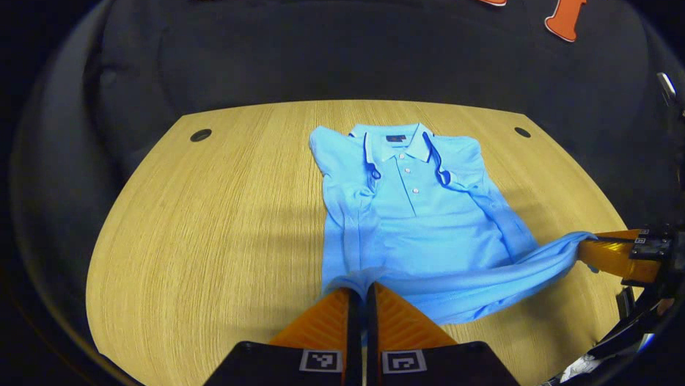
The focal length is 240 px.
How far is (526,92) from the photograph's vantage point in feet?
1.661

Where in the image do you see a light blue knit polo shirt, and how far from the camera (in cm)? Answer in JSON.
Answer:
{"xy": [422, 212], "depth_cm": 31.8}

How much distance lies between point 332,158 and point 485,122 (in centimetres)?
46.5

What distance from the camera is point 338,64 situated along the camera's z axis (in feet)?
1.615

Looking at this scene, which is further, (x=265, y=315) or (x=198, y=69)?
(x=198, y=69)

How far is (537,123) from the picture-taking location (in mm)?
597

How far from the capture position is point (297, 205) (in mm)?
341

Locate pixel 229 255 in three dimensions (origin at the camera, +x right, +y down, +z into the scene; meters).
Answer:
(-0.151, 0.093, 0.277)

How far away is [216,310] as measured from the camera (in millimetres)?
219

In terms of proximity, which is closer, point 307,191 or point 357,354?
point 357,354

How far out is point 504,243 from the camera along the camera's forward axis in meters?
0.263

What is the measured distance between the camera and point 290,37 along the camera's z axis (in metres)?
0.415

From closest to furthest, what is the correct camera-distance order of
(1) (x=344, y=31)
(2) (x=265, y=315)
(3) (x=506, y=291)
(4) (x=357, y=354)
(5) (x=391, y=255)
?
(4) (x=357, y=354)
(3) (x=506, y=291)
(2) (x=265, y=315)
(5) (x=391, y=255)
(1) (x=344, y=31)

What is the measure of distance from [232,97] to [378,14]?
1.480 ft

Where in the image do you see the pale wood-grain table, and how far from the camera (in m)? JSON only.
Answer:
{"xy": [202, 249], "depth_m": 0.280}

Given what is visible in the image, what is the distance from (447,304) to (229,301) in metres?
0.238

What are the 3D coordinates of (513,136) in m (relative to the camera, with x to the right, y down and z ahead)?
(0.460, -0.175, 0.497)

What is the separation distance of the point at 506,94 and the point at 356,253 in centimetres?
69.7

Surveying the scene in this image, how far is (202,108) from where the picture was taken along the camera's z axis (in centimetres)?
57.1
